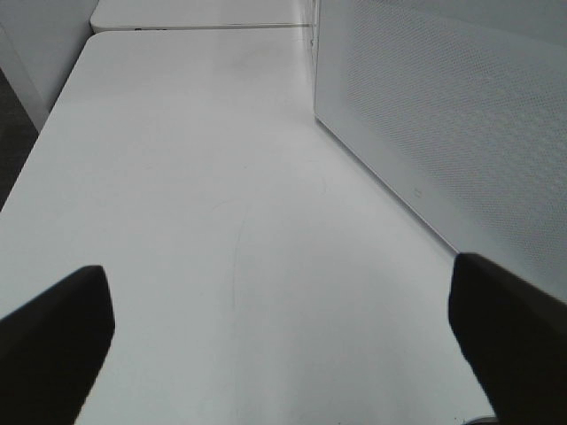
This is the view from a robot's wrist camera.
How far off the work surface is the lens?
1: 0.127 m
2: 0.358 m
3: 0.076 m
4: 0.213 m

2: 0.358 m

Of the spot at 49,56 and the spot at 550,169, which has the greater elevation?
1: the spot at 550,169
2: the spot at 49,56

1: the spot at 550,169

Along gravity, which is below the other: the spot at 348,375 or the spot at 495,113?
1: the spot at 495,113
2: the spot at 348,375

2: the spot at 348,375

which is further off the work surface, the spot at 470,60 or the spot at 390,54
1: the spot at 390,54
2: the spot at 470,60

2: the spot at 470,60

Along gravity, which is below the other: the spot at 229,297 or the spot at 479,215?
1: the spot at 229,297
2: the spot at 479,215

1: the spot at 229,297

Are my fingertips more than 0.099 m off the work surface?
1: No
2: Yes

2: Yes

